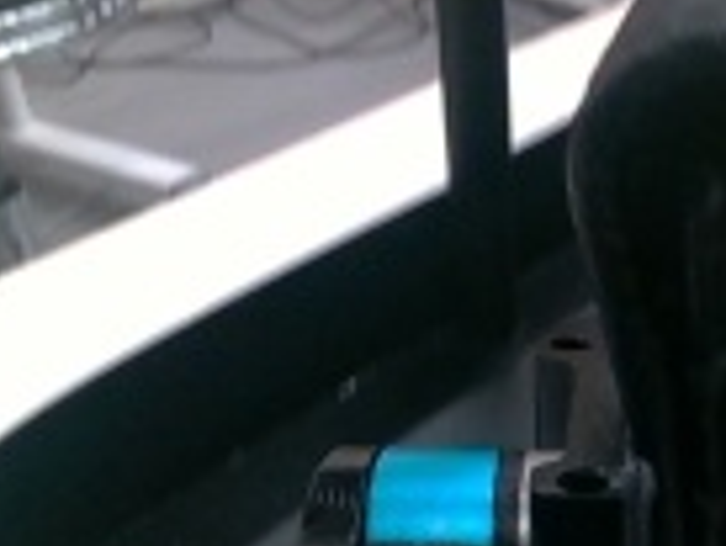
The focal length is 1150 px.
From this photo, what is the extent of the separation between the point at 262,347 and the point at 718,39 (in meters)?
0.147

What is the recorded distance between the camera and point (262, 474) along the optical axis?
0.206 m

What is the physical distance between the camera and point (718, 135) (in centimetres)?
6.9

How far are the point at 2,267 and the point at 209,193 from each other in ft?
2.633

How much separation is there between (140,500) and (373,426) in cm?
4.3

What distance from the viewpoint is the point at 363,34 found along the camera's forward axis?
7.580 feet

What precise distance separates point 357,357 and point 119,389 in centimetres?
4.9

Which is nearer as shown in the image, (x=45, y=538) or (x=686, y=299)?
(x=686, y=299)

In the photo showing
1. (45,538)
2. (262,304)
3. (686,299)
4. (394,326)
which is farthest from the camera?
(394,326)

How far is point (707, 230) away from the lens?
0.072m

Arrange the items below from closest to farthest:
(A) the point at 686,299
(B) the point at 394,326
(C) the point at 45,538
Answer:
(A) the point at 686,299, (C) the point at 45,538, (B) the point at 394,326

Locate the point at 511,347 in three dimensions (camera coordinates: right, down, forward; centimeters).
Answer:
(3.0, 1.5, 23.1)

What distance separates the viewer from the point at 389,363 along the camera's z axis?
0.745ft

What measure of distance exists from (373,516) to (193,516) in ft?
0.381

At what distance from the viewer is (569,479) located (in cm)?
8.0

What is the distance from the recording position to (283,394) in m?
0.212

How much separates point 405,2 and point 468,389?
2.294 m

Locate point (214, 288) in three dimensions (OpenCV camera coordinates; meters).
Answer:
(-0.035, 0.005, 0.306)

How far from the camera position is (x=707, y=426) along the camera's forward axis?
0.076 metres

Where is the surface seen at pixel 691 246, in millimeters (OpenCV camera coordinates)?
(21, -2, 72)

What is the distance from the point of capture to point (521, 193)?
243 mm

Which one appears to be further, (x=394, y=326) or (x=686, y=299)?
(x=394, y=326)
